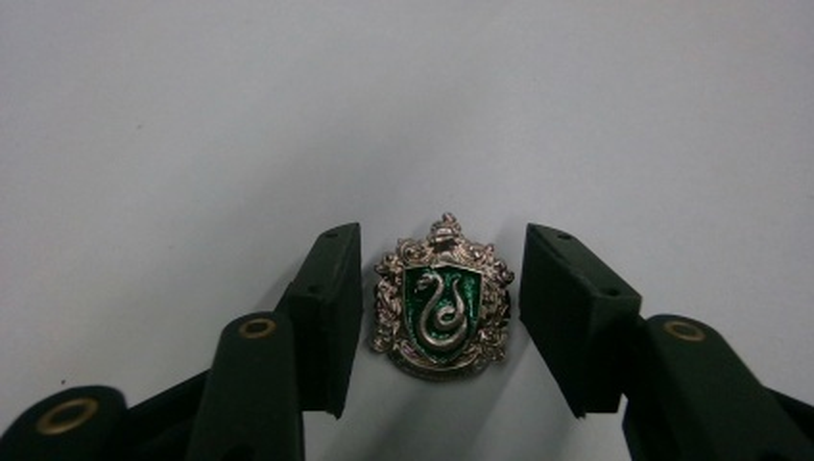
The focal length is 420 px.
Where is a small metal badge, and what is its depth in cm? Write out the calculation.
Pixel: (442, 296)
Endpoints: (375, 293), (508, 300)
Apparent size = sqrt((508 - 375)^2 + (300 - 293)^2) = 133 px
Physical size ≈ 3.0 cm
Depth = focal length * physical size / apparent size = 420 * 3.0 / 133 = 9.5 cm
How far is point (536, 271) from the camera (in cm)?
8.9
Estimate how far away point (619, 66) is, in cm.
14.7
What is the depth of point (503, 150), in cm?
13.4
